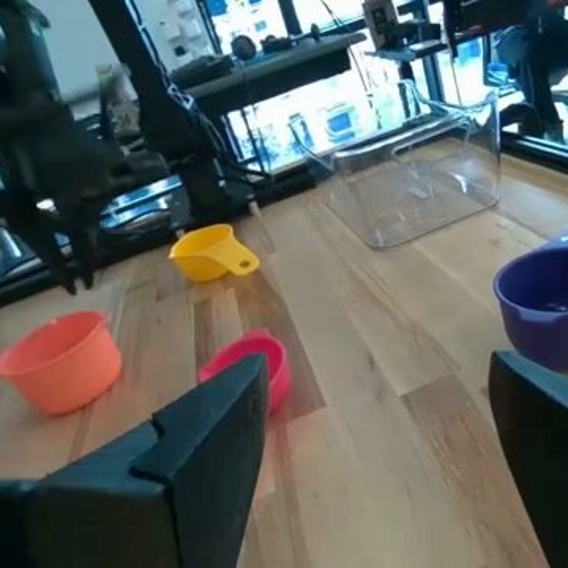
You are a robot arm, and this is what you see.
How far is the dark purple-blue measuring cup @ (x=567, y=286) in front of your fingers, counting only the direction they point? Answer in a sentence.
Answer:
The axial distance from the jaws to the dark purple-blue measuring cup @ (x=567, y=286) is 216 mm.
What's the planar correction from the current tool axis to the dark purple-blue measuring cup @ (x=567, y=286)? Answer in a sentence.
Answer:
Aligning the claw with the dark purple-blue measuring cup @ (x=567, y=286) in the gripper's own frame takes 138 mm to the right and 61 mm down.
